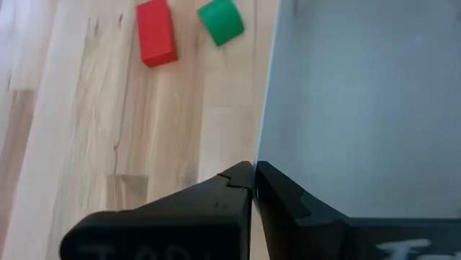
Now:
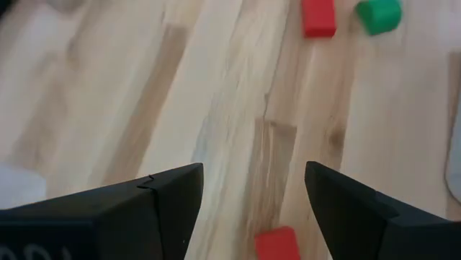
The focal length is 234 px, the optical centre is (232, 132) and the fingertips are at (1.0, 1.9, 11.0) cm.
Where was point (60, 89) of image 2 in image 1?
out of view
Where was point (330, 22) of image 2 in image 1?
[168, 47]
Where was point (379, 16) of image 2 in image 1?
[220, 23]
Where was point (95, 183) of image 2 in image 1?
out of view
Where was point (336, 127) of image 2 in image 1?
[188, 167]
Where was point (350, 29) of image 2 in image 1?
[196, 43]
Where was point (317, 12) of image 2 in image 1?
[152, 40]
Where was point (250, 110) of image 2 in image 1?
[100, 168]
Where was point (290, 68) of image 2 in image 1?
[137, 108]
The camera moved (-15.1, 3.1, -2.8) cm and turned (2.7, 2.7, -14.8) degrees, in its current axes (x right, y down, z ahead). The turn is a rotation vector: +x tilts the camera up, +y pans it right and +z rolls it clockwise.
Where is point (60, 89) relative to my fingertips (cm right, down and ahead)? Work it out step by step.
In image 1: out of view, so can't triangulate
Depth: about 24.7 cm
Right of the camera: about -18.4 cm
Down from the camera: about -4.6 cm
Offset = (right, down, depth) - fingertips = (-18.4, -4.6, 24.7) - (1.0, 1.9, 11.0) = (-19.4, -6.5, 13.7) cm
If I closed now, would that point be between the fingertips? no
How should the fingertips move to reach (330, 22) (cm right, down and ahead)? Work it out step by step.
In image 1: (168, 47)
Lens distortion: small
With the camera's turn undone = (168, 47) rotated by (-2.7, -2.7, 14.8) degrees = (180, 44)
Disparity in x = 180 - 330 = -150 px
Pixels from centre = 180 - 232 = -52 px
Depth = (focal length * move right - pixels from centre * move ahead) / disparity = (234 * (-15.1) - (-52) * (-2.8)) / (-150) = (-3533.4 - 145.6) / (-150) = -3679 / (-150) = 24.5 cm
Right of the camera = (x - centre x) * depth / focal length = (330 - 232) * 24.5 / 234 = 10.3 cm
Down from the camera = (y - centre y) * depth / focal length = (22 - 132) * 24.5 / 234 = -11.5 cm
Offset = (right, down, depth) - fingertips = (10.3, -11.5, 24.5) - (1.0, 1.9, 11.0) = (9.3, -13.4, 13.5) cm
If I closed now, would that point be between the fingertips? no
